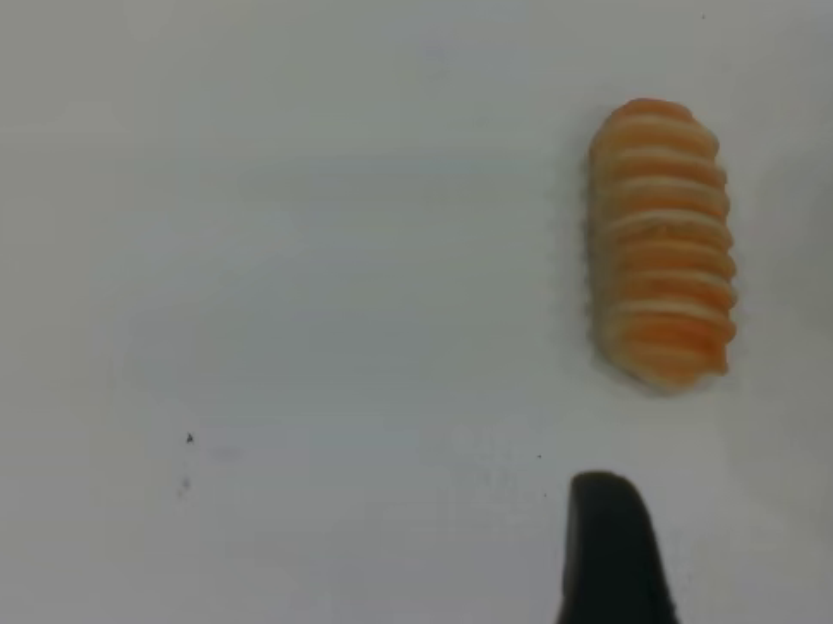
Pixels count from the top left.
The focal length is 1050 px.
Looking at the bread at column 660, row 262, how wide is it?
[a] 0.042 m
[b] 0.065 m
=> b
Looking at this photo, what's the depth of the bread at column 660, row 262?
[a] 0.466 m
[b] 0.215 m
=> a
